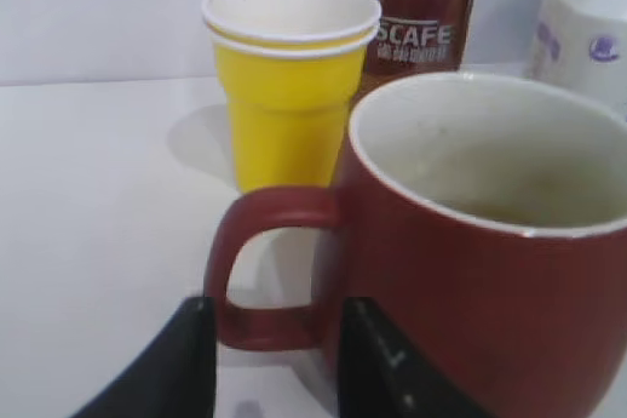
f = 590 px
I need to line up with the mug seen at x=494, y=261. How far sideways? Answer: Right: 4.6 cm.
Quick check: fingertips to the mug seen at x=494, y=261, along the approach axis, how far? Answer: About 1.4 cm.
